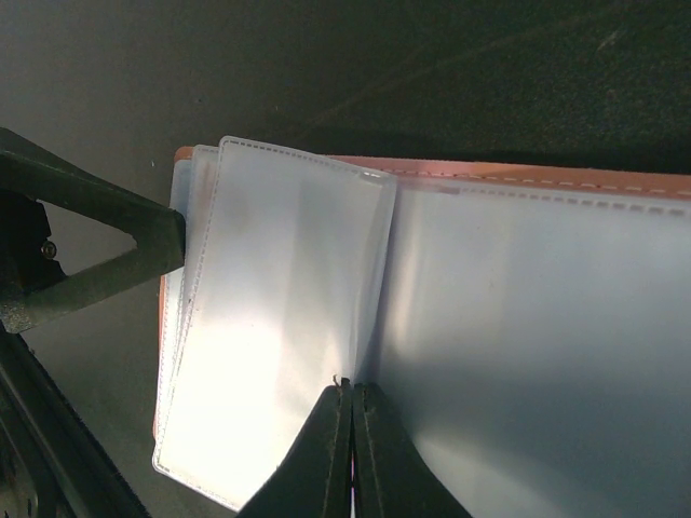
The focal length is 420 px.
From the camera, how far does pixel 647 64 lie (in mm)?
65

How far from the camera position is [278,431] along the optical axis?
0.104 metres

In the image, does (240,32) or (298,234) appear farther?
(240,32)

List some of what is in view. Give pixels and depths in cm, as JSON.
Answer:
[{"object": "lifted pocket", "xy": [282, 301], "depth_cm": 10.1}]

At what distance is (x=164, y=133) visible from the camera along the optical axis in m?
0.154

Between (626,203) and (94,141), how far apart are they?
20.9cm

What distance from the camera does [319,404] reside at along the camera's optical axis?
8.1 centimetres

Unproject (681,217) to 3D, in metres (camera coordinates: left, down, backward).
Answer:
(-0.050, -0.006, -0.061)

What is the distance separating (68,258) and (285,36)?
0.570ft

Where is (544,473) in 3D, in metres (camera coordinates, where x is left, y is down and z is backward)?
(-0.035, 0.036, -0.071)

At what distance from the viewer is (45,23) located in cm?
22.8

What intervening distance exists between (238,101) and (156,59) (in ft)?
0.183

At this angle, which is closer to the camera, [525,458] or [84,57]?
[525,458]

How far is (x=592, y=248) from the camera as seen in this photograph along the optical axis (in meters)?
0.067

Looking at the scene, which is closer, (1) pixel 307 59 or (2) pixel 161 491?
(1) pixel 307 59

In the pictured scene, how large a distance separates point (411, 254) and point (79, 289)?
0.105 meters

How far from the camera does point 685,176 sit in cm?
6.2

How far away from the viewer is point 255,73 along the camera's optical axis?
12.2cm
